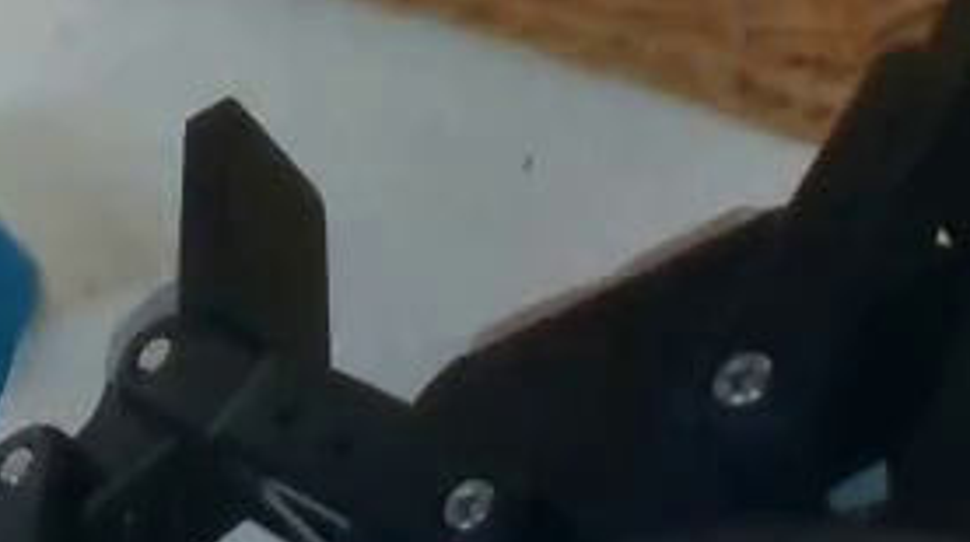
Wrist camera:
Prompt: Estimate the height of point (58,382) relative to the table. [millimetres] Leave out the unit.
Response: 0

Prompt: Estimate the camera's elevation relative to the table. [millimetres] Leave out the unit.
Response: 378

